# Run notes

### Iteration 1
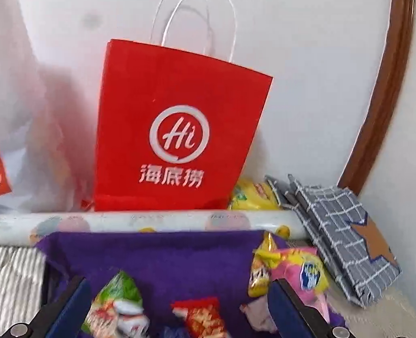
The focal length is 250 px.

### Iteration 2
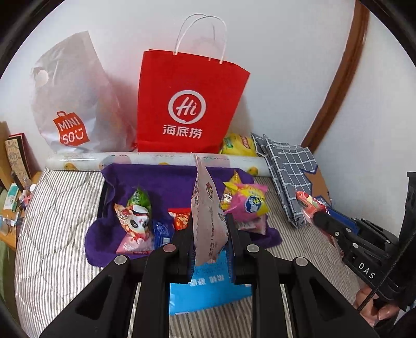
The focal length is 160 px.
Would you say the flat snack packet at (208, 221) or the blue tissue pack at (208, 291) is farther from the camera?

The blue tissue pack

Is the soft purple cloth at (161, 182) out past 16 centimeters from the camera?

Yes

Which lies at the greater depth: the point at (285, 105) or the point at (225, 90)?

The point at (285, 105)

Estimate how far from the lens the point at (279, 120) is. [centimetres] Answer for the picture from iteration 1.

About 53.5 centimeters

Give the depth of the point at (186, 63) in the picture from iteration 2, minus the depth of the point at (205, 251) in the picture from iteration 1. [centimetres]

-9.4 centimeters

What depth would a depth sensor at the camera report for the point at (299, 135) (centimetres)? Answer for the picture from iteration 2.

About 62.0 centimeters

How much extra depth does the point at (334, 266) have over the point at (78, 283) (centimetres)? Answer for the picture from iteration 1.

About 28.6 centimeters

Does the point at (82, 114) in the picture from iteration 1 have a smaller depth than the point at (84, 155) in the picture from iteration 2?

No

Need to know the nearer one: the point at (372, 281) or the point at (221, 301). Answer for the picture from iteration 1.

The point at (221, 301)

